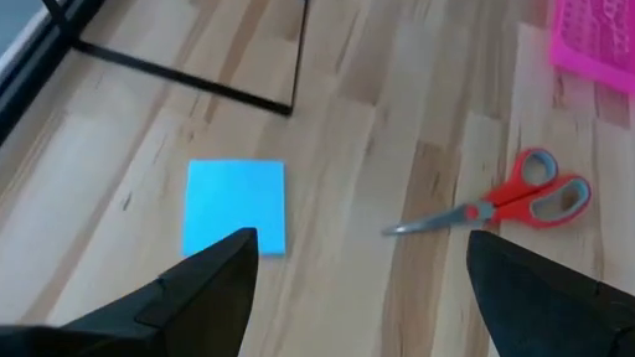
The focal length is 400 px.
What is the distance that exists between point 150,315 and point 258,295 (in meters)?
0.251

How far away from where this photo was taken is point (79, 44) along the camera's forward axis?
1.201 feet

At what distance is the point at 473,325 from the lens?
12.33 inches

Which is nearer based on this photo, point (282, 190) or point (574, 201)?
point (282, 190)

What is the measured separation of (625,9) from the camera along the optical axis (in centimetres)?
48.0

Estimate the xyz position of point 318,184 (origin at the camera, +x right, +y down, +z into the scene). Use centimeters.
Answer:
(0.1, 0.5, 34.5)

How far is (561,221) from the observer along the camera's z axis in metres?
0.347

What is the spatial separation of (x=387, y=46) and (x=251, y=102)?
0.156 meters

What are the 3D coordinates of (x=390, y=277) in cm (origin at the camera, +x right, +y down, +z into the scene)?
(5.9, 7.9, 32.1)

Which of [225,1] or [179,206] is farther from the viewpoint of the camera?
[225,1]

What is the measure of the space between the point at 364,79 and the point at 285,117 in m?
0.089

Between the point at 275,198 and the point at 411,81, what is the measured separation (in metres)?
0.185

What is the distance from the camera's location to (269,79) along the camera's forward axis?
380 millimetres

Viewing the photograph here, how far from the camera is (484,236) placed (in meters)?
0.098

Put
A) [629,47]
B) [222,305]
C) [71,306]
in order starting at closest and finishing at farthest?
[222,305]
[71,306]
[629,47]

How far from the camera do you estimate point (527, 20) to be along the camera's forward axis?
45.6cm

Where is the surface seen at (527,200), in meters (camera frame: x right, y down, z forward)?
(0.189, 0.019, 0.351)

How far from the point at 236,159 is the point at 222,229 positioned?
0.210ft

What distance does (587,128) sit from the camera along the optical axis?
1.329 ft

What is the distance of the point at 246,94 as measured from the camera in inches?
14.54

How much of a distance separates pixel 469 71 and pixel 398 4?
0.358ft

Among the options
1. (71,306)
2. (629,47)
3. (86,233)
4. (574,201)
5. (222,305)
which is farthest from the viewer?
(629,47)

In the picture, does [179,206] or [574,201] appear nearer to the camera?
[179,206]
